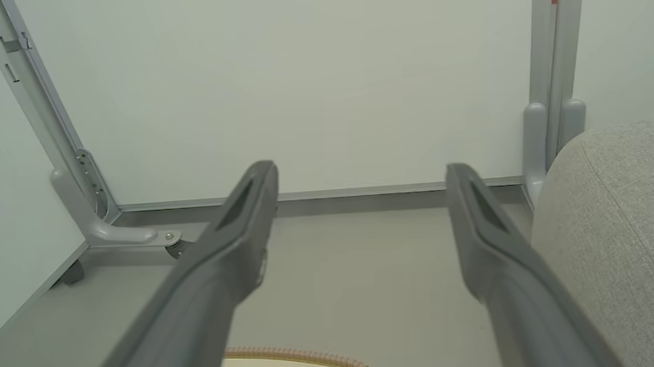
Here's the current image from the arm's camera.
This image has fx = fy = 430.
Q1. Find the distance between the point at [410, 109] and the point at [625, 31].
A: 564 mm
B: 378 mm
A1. B

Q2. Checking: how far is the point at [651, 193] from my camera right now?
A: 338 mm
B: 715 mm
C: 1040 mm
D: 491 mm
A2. A

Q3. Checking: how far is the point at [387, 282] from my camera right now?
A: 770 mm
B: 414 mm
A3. A

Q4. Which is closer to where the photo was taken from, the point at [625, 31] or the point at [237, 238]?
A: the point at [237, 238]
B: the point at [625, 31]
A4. A

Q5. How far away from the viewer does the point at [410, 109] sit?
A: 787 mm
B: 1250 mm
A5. A

